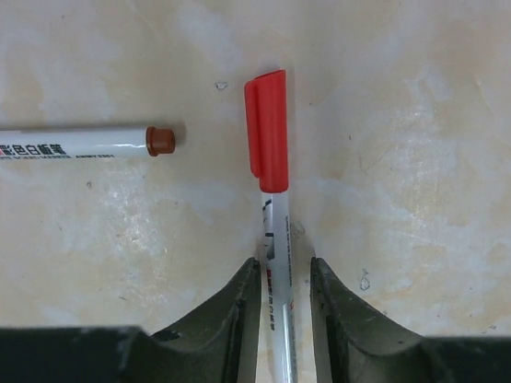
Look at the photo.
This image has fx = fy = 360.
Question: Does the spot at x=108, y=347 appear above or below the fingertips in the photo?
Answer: below

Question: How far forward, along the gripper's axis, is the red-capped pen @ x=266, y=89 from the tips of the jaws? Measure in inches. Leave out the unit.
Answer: 1.2

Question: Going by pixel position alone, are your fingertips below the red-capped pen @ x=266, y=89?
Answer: yes

